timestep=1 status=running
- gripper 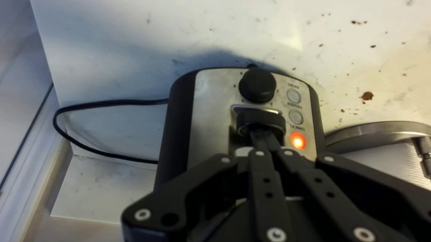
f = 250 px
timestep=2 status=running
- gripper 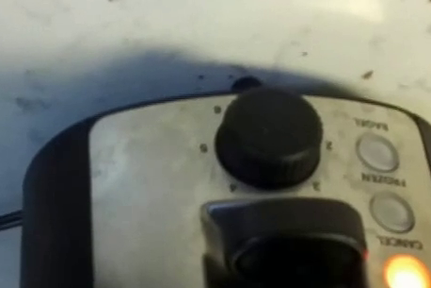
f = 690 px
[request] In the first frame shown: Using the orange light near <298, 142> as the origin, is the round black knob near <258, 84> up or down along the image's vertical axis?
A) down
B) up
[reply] B)
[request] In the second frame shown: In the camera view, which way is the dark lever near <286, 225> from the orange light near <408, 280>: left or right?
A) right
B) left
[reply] B)
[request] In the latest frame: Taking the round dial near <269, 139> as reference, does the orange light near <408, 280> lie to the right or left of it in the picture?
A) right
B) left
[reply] A)
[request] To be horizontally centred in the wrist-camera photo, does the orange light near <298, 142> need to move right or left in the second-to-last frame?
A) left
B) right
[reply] A)
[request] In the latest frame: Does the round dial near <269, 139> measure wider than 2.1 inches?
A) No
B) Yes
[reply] A)
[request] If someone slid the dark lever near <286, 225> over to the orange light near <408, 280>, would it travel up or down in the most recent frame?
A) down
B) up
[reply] A)
